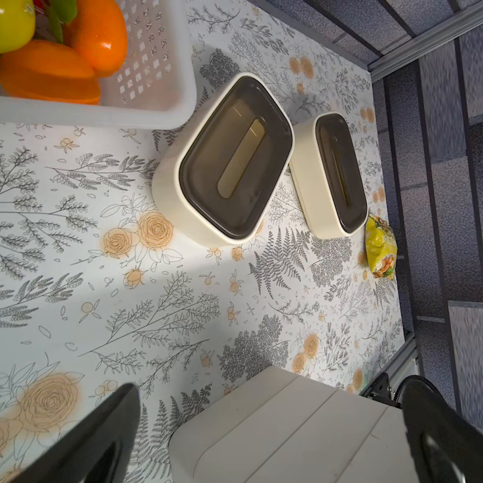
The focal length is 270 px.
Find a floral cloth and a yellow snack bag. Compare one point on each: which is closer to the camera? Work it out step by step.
Floral cloth: pixel (47, 296), depth ≈ 23.9 cm
Yellow snack bag: pixel (380, 238), depth ≈ 61.4 cm
Depths: 23.9 < 61.4
Answer: floral cloth
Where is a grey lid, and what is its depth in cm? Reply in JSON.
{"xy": [235, 159], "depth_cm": 31.8}
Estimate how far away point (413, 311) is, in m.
0.80
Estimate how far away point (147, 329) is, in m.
0.29
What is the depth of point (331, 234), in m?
0.47
